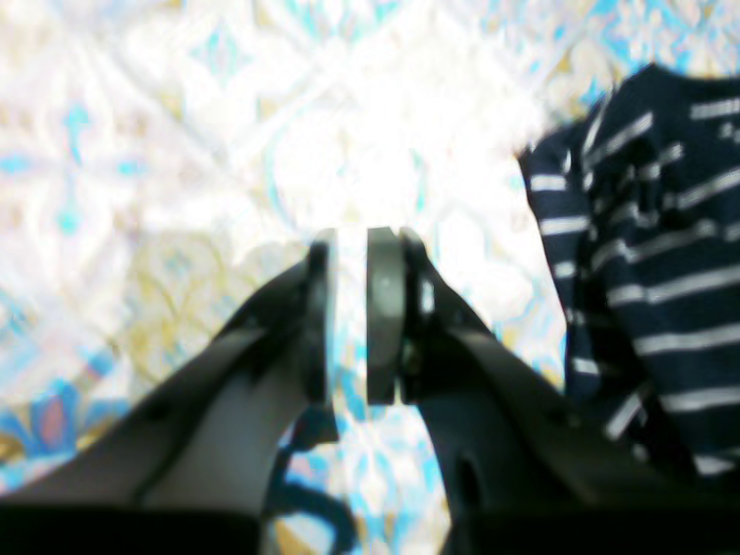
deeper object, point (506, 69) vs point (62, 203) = point (506, 69)
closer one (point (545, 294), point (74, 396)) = point (74, 396)
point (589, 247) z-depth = 229 mm
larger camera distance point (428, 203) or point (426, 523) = point (428, 203)
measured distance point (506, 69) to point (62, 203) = 237 mm
